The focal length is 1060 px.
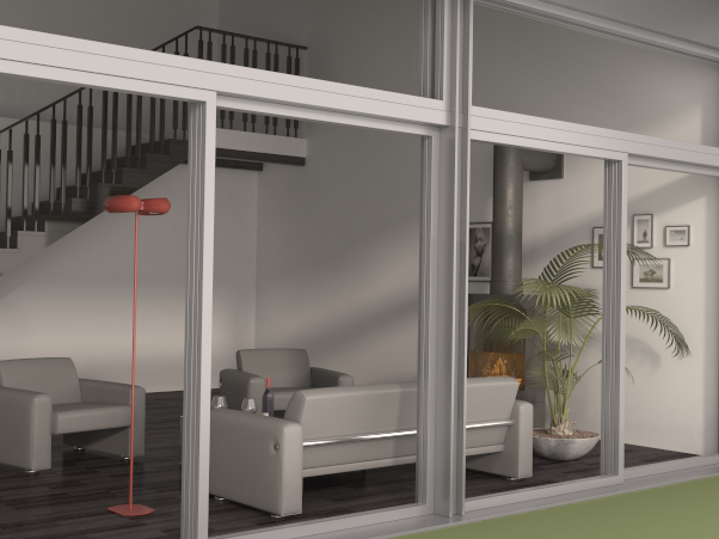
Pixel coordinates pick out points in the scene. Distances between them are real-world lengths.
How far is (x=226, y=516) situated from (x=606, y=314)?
9.45 feet

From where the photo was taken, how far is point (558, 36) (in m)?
9.60

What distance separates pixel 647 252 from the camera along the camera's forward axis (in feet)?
28.9

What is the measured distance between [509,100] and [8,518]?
6.14 meters

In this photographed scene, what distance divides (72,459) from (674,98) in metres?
5.51

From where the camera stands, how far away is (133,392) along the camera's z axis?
19.9 feet

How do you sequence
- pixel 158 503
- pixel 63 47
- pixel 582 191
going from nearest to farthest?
pixel 63 47 → pixel 158 503 → pixel 582 191

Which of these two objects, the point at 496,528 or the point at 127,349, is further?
the point at 127,349

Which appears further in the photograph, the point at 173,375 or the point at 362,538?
the point at 173,375

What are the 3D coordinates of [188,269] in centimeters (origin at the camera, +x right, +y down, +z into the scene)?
(-82, 0, 506)

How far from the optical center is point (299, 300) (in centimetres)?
1254

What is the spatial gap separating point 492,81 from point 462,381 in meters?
4.92

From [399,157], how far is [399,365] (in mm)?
2200

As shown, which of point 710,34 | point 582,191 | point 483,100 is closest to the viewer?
point 710,34

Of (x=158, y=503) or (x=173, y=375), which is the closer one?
(x=158, y=503)

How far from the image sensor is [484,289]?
10247 millimetres

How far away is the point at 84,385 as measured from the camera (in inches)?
317

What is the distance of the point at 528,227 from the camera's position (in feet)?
32.2

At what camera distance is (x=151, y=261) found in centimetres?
1232

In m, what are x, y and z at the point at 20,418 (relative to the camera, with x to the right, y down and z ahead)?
(-2.28, 1.01, 7.16)

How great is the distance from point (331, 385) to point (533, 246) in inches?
91.0

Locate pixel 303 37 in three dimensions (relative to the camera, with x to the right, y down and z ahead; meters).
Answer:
(-0.66, -2.76, 12.58)

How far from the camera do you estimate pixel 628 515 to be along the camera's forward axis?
6.15 meters
